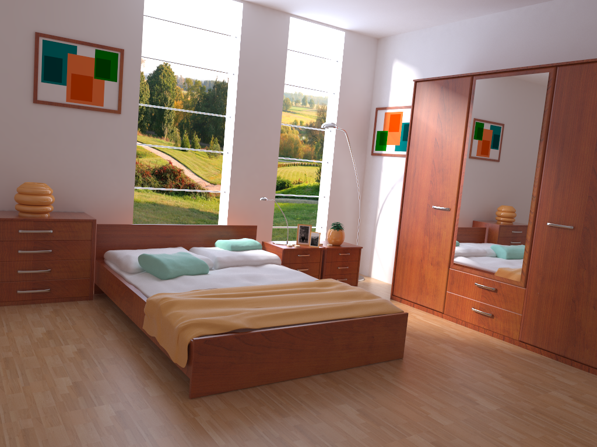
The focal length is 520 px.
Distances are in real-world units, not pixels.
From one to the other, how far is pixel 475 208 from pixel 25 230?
3305 millimetres

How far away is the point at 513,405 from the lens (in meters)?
2.71

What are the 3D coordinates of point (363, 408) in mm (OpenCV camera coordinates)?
(318, 907, 2526)

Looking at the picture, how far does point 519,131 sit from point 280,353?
7.80ft

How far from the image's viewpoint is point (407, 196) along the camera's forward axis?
462cm

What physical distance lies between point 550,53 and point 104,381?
3.88 meters

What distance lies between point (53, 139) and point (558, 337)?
3.93 metres

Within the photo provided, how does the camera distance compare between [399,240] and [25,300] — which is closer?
[25,300]

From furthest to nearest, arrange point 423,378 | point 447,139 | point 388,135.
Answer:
1. point 388,135
2. point 447,139
3. point 423,378

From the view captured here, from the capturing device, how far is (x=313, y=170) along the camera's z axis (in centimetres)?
739

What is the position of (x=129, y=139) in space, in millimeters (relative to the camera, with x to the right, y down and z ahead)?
(-1405, -697, 4305)

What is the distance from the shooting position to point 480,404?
8.82ft

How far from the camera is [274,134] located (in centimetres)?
507

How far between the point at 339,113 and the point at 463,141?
169 cm

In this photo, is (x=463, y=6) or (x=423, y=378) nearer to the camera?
(x=423, y=378)

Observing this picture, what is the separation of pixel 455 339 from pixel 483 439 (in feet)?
4.77

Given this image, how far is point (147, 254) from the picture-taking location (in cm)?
359

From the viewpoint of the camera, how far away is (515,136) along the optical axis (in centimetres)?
374

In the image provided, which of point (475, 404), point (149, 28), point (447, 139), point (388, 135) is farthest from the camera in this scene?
point (149, 28)

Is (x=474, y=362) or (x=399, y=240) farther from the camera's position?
(x=399, y=240)

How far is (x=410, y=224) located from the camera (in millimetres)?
4588

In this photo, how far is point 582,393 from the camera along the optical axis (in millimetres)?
2964

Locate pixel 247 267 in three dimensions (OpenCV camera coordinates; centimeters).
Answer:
(-40, 35, 410)
